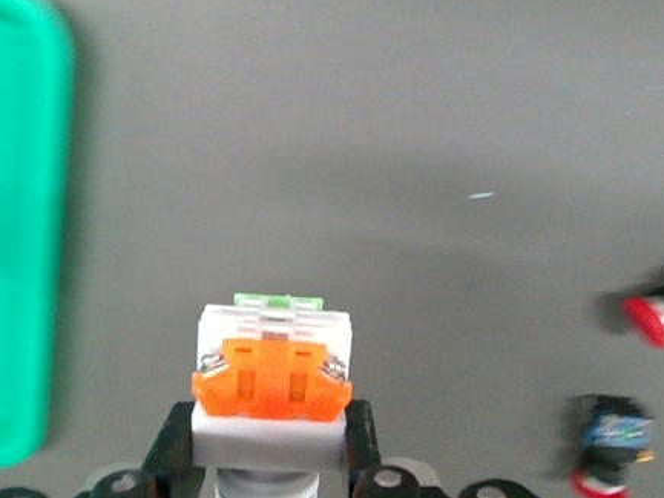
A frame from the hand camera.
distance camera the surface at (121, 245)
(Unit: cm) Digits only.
39.5
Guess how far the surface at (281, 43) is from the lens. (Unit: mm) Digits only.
354
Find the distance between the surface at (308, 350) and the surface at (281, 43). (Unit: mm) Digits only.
259
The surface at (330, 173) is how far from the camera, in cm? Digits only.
38.3
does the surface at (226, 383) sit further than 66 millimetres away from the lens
Yes.
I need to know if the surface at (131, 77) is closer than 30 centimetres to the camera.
No.
